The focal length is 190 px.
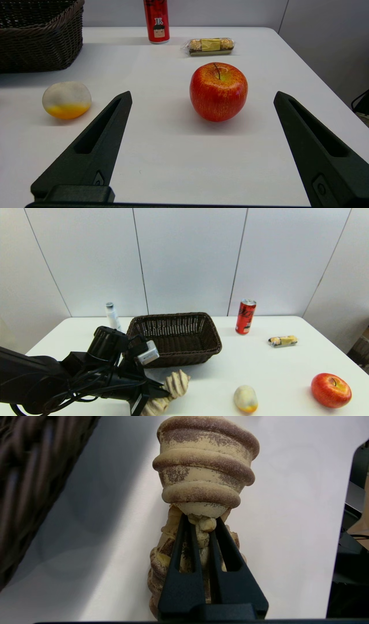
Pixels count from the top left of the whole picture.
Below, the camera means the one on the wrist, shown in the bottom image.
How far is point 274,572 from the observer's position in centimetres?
18.9

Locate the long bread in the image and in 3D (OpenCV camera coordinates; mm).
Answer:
(204, 473), at (9, -24, 91)

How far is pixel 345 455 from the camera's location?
0.25 m

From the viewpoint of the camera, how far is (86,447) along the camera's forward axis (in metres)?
0.17

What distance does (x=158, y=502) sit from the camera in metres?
0.17

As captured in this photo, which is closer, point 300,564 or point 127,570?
point 127,570

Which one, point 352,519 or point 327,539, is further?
point 352,519

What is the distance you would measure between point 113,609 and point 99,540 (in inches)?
2.22

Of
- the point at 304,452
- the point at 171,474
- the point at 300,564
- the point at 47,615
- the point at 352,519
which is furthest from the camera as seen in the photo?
the point at 352,519

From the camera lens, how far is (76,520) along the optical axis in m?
0.15

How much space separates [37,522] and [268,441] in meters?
0.24

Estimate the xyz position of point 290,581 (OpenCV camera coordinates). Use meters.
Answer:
(0.107, 0.060, 0.191)

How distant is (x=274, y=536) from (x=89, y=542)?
0.587ft

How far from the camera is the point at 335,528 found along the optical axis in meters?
0.22

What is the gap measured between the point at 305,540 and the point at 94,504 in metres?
0.22

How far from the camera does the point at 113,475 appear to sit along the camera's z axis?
0.553ft

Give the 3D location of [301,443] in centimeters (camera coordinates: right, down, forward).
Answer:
(14.6, -10.1, 23.5)

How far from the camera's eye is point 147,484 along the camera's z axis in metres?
0.17
